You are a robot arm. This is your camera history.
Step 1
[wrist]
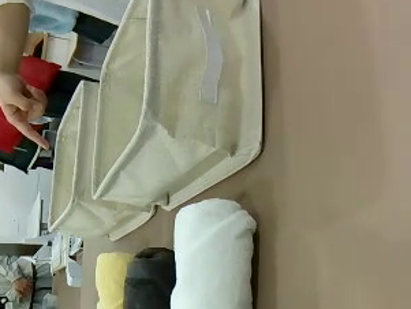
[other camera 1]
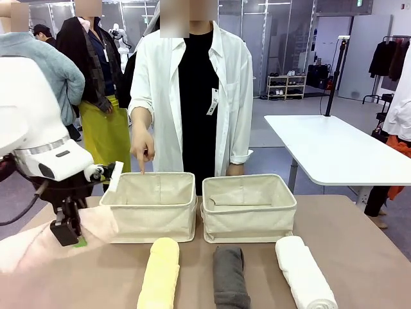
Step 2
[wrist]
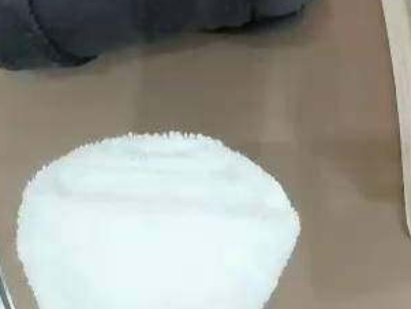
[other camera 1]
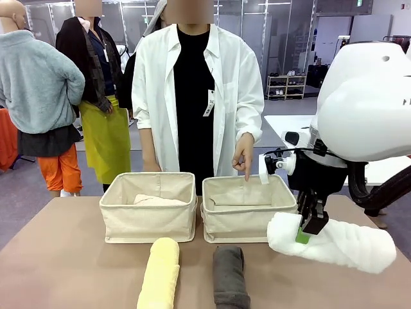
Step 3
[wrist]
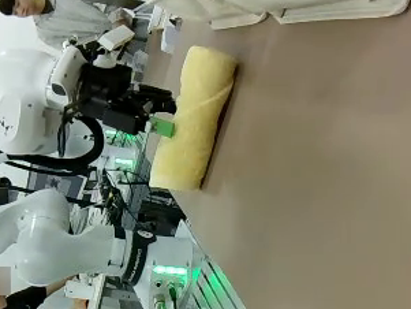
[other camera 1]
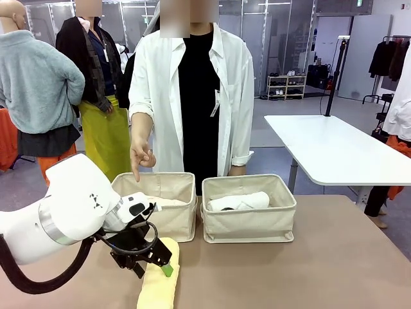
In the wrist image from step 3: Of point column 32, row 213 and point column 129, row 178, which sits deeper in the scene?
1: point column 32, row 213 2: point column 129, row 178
2
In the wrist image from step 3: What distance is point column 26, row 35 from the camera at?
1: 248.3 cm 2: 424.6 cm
2
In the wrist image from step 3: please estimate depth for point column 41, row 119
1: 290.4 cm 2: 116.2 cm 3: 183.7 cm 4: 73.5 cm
4
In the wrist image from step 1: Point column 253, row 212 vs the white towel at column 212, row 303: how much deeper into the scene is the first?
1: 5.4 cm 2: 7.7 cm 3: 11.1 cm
2
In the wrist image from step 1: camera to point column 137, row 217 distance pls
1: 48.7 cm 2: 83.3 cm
2
